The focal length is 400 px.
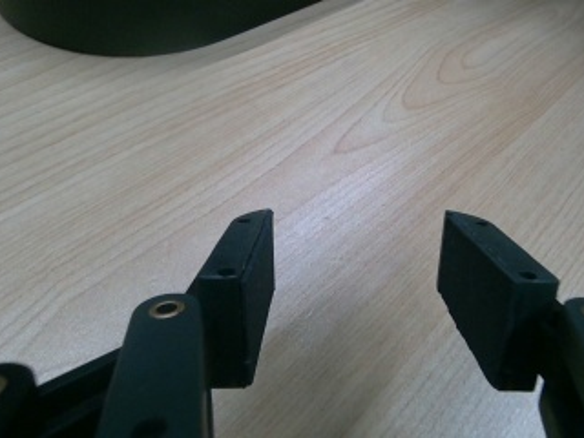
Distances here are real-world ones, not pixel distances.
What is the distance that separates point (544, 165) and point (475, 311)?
118 mm

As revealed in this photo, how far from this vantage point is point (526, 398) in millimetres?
110

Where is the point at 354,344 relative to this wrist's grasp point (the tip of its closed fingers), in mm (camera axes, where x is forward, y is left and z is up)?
(6, -1, -30)

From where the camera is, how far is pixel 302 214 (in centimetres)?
14.4

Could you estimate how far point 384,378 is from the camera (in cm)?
11.3

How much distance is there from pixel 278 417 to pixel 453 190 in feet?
0.342

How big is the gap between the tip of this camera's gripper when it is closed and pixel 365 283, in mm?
23

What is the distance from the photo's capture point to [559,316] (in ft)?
0.208

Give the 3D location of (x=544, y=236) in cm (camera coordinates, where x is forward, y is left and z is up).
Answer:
(14.2, -9.5, -0.7)

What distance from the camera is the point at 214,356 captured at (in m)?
0.074

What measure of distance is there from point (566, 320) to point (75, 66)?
20.9cm

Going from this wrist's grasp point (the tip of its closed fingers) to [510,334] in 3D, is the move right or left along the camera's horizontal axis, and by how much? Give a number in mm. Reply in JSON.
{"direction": "right", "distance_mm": 21}

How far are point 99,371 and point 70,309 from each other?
0.068 metres

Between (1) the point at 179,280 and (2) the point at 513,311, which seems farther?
(1) the point at 179,280

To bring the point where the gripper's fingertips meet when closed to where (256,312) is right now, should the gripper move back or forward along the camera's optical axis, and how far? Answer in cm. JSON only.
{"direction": "back", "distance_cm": 3.2}

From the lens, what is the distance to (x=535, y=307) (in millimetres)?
66

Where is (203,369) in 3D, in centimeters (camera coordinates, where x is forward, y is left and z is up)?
(5.5, 1.2, -2.1)

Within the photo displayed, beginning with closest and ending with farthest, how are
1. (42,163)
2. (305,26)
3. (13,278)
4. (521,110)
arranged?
(13,278), (42,163), (521,110), (305,26)

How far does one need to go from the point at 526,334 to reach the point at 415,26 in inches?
8.00

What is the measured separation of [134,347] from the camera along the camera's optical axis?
5.9 cm

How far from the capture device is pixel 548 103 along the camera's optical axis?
18.6 centimetres

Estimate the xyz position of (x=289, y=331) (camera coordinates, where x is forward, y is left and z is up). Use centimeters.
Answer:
(12.0, 0.1, -3.4)

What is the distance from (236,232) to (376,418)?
2.58 inches

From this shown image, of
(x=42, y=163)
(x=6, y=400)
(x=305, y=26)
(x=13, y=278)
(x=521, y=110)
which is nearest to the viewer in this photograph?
(x=6, y=400)

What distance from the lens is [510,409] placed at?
0.356 feet

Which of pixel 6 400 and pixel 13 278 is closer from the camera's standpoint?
pixel 6 400

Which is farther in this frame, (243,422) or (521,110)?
(521,110)
